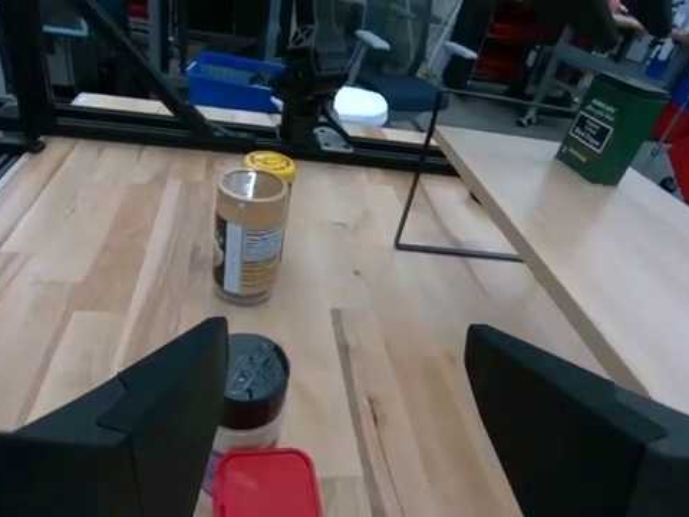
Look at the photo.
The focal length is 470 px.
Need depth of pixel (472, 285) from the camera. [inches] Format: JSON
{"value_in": 20.6}
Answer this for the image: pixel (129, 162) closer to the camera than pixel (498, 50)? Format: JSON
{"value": true}
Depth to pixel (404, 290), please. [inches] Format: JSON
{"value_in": 19.3}
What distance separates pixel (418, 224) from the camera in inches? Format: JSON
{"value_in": 24.0}
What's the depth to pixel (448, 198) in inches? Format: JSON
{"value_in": 27.1}
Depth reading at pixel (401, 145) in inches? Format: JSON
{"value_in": 30.6}
